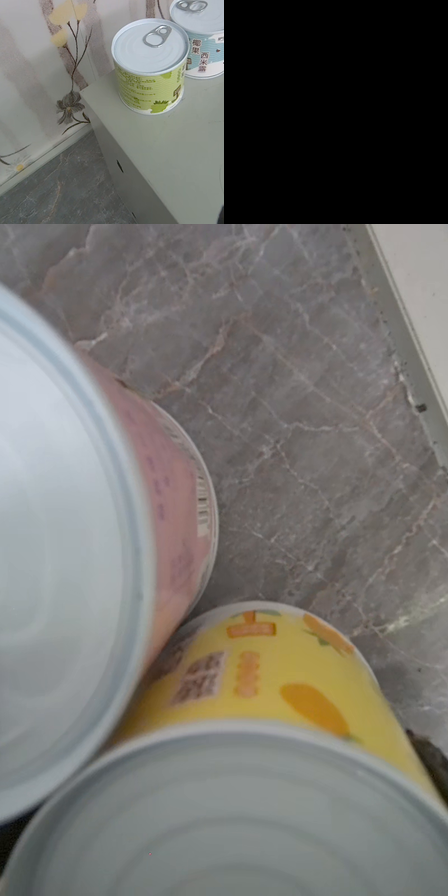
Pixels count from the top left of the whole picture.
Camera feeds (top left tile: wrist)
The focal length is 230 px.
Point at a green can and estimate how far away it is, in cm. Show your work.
Pixel: (150, 63)
Edge pixels: (115, 66), (185, 66)
Span in pixels = 185 − 115 = 70 px
True span ≈ 6.4 cm
Depth = focal length × true span / span in pixels = 230 × 6.4 / 70 = 21.0 cm
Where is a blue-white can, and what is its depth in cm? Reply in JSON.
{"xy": [209, 35], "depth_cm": 22.2}
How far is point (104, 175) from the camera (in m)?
0.570
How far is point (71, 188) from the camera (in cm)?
56.5
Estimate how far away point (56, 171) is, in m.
0.600
